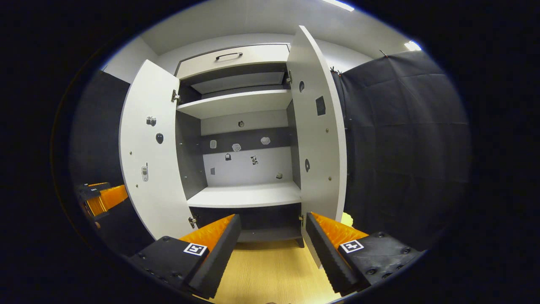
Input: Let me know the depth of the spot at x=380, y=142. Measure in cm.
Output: 69.2
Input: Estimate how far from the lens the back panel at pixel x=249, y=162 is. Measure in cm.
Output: 67.7
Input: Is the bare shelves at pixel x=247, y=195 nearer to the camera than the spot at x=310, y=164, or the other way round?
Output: spot at x=310, y=164
